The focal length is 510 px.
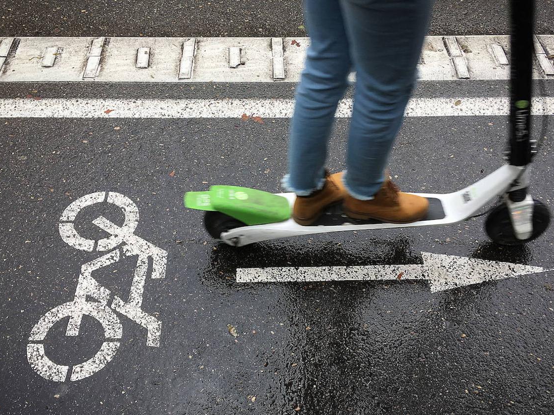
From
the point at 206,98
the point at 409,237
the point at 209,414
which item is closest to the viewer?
the point at 209,414

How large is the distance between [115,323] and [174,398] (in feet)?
1.48

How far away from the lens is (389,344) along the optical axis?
2231mm

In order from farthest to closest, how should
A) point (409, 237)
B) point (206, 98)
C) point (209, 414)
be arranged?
point (206, 98) > point (409, 237) > point (209, 414)

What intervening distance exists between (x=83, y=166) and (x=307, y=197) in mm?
1440

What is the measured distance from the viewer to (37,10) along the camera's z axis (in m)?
4.00

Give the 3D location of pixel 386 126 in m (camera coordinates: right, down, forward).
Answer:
(0.41, -0.30, 1.89)

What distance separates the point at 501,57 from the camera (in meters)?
3.54

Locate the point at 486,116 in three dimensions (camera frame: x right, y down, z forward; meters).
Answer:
(1.32, -0.57, 3.19)

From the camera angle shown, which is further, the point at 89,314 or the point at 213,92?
the point at 213,92

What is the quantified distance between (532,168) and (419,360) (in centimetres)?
141

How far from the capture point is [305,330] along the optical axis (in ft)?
7.46

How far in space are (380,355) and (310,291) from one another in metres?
0.43

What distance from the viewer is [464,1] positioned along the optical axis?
4.04m

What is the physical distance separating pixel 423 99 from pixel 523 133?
1.34 metres

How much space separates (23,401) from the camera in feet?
6.77

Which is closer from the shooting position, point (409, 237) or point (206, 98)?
point (409, 237)

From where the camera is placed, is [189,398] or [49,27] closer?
[189,398]

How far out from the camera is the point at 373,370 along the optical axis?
2155 millimetres

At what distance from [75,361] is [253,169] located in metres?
1.37

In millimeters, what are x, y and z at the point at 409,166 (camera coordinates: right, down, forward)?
(766, -239, 2935)

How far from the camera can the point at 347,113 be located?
3237 millimetres

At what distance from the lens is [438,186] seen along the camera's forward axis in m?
2.83
